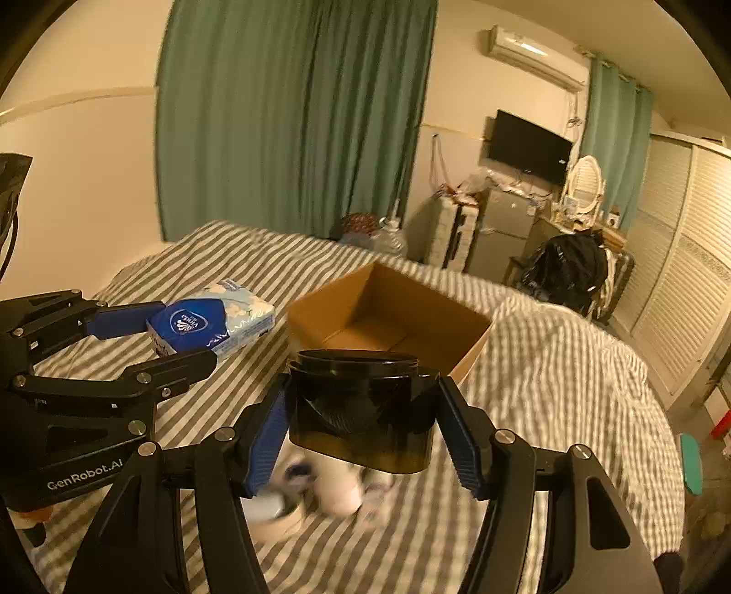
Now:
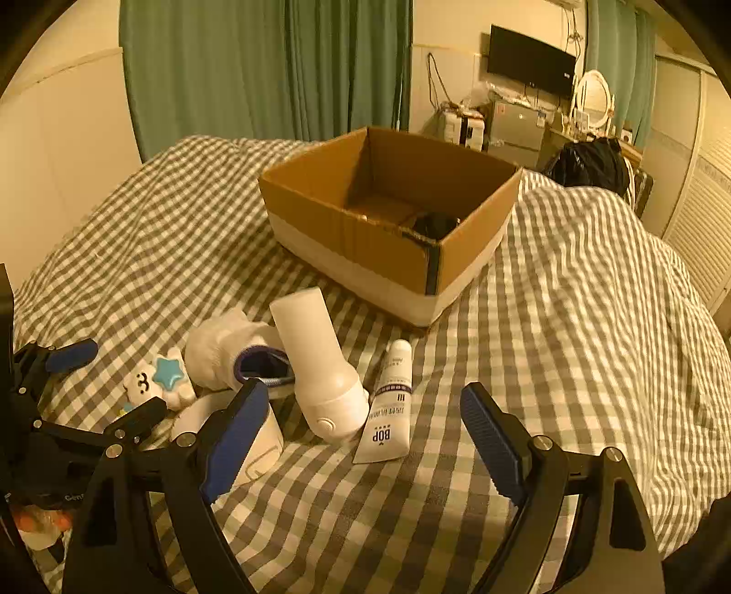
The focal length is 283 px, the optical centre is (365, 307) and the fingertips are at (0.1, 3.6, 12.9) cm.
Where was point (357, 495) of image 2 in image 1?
[357, 549]
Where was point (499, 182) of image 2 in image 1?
[474, 338]
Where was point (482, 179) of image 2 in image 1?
[462, 324]
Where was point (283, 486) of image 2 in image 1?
[309, 543]
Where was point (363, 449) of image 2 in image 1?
[359, 524]
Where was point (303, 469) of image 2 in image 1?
[321, 534]
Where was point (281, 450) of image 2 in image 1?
[303, 519]
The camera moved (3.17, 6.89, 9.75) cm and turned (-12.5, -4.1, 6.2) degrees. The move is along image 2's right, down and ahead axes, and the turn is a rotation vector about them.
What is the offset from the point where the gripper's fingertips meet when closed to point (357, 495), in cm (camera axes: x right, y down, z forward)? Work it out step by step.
Same point in image 1: (357, 549)
Lens distortion: too large to triangulate
Estimated depth ~ 11.5 cm
Right of the camera ~ -0.4 cm
Down from the camera ~ 9.1 cm
Offset = (right, down, depth) - fingertips = (-0.4, 9.1, 11.5) - (0.1, 3.6, 12.9) = (-0.5, 5.5, -1.4) cm
Would the fingertips close on that exact spot? no
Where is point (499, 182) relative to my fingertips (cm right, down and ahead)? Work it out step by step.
Same point in image 1: (474, 338)
Lens distortion: too large to triangulate
Estimated depth ~ 26.2 cm
Right of the camera ~ 14.7 cm
Down from the camera ~ -13.7 cm
Offset = (right, down, depth) - fingertips = (14.7, -13.7, 26.2) - (0.1, 3.6, 12.9) = (14.6, -17.3, 13.3) cm
Would the fingertips close on that exact spot? no
